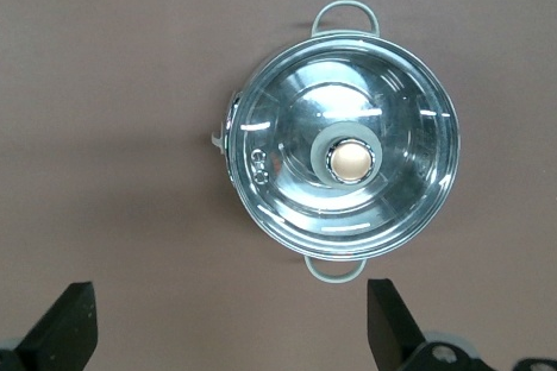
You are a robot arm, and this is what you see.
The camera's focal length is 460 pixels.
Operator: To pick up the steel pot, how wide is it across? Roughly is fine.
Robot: 24 cm
